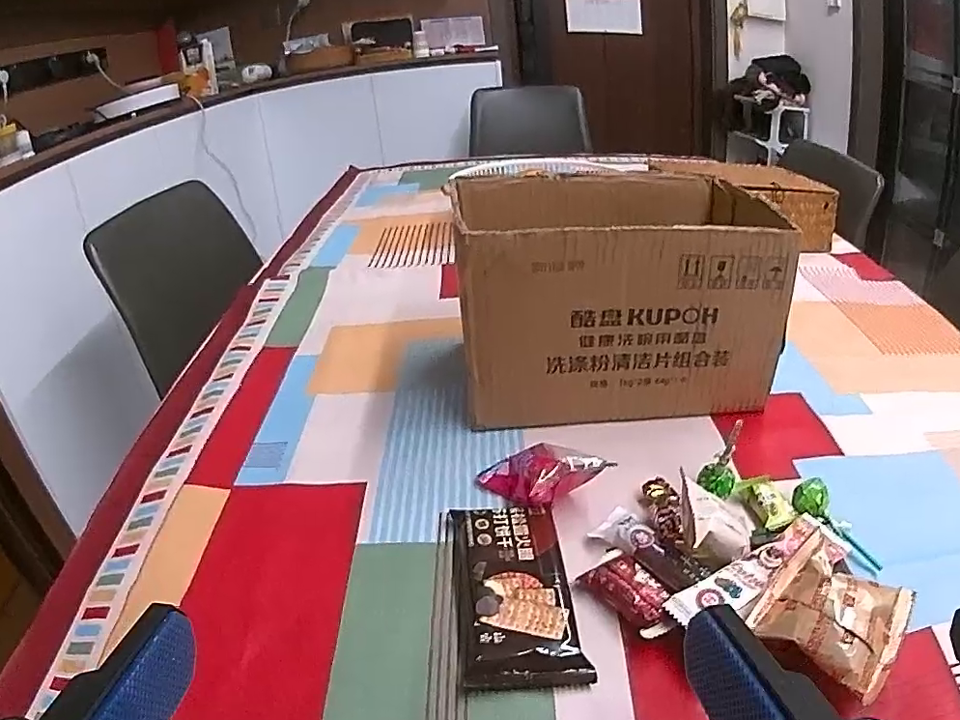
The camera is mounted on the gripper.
Suppose the cardboard box at <631, 296> gets flicked horizontally so it crosses the whole picture before leaving. Does it go left or right?
Left.
At the same range, which of the cardboard box at <631, 296> or the dark cracker pack would return fewer points to a depth camera?
The dark cracker pack.
